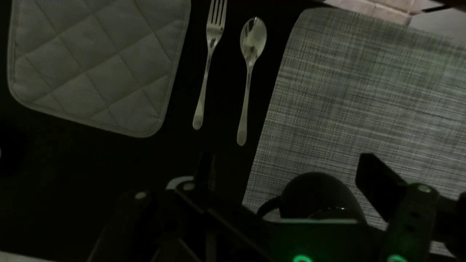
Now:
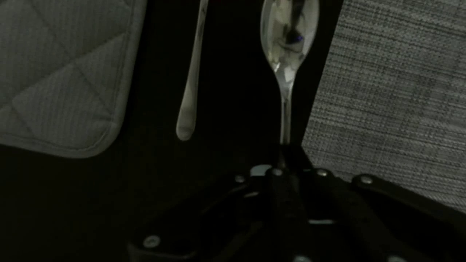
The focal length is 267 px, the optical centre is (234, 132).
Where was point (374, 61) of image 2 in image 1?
[299, 89]
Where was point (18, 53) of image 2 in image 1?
[113, 83]
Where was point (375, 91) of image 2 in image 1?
[301, 105]
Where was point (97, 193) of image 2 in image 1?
[149, 157]
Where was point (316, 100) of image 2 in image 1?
[269, 109]
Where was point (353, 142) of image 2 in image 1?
[290, 132]
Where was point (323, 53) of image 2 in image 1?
[272, 85]
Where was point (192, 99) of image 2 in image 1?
[201, 108]
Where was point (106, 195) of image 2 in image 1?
[154, 158]
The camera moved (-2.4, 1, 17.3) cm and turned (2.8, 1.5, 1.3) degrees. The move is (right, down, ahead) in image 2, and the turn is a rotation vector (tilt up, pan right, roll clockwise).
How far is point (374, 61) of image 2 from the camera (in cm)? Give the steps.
In image 1: (299, 89)
Lens distortion: small
Without the rotation = (299, 89) rotated by (-2.8, -1.5, -1.3) degrees = (290, 101)
Disparity in x = 290 - 374 = -84 px
Pixels from centre = 290 - 234 = 56 px
Depth = (focal length * move right - pixels from centre * move ahead) / disparity = (267 * (-2.4) - 56 * 17.3) / (-84) = (-640.8 - 968.8) / (-84) = -1609.6 / (-84) = 19.2 cm
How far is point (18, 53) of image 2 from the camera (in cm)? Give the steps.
In image 1: (113, 83)
Lens distortion: small
Without the rotation = (113, 83) rotated by (-2.8, -1.5, -1.3) degrees = (104, 99)
Disparity in x = 104 - 18 = 86 px
Pixels from centre = 104 - 234 = -130 px
Depth = (focal length * move right - pixels from centre * move ahead) / disparity = (267 * (-2.4) - (-130) * 17.3) / 86 = (-640.8 - (-2249)) / 86 = 1608.2 / 86 = 18.7 cm
